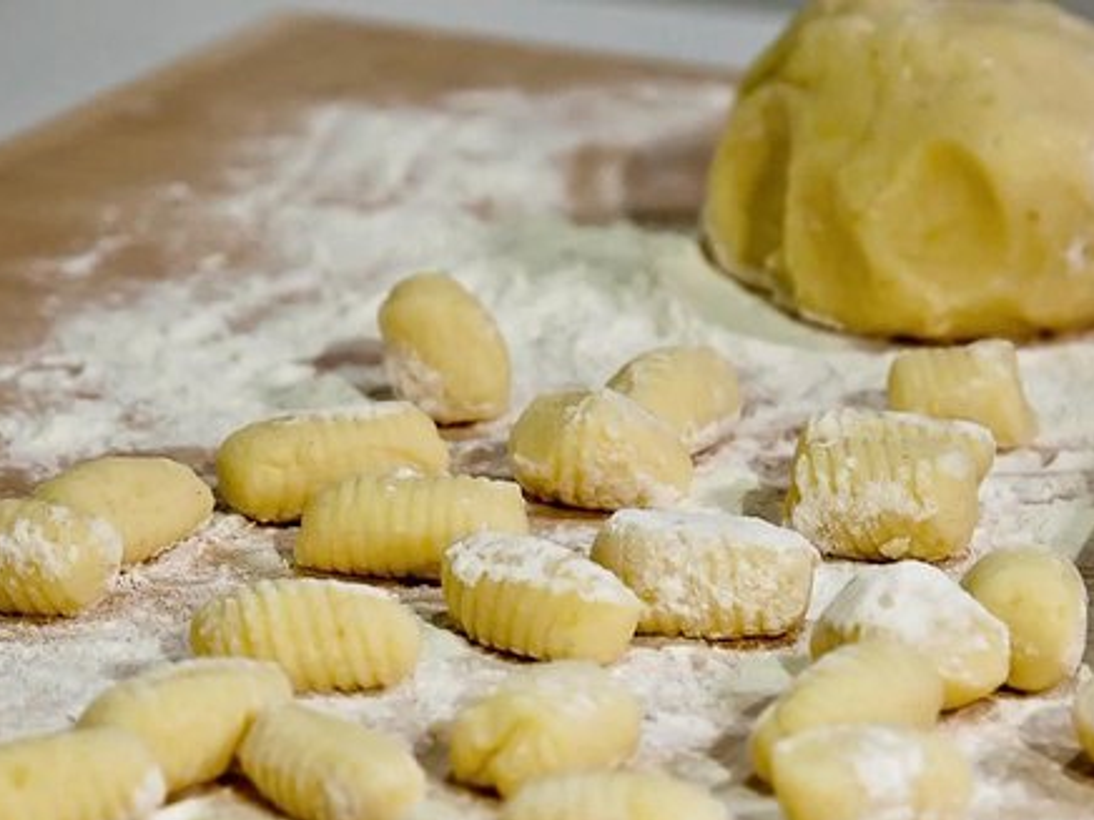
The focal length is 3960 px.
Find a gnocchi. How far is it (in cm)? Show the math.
Location: (314, 633)
Opposite edges: (191, 618), (420, 643)
Span in pixels = √((420 − 191)² + (643 − 618)²) = 230 px
Physical span ≈ 3.2 cm
Depth = focal length × physical span / span in pixels = 3960 × 3.2 / 230 = 55.1 cm
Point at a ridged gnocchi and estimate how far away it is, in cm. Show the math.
Location: (322, 455)
Opposite edges: (219, 480), (435, 430)
Span in pixels = √((435 − 219)² + (480 − 430)²) = 222 px
Physical span ≈ 3.4 cm
Depth = focal length × physical span / span in pixels = 3960 × 3.4 / 222 = 60.6 cm
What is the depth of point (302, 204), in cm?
75.6
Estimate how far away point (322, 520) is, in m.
0.59
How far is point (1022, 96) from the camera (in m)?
0.68
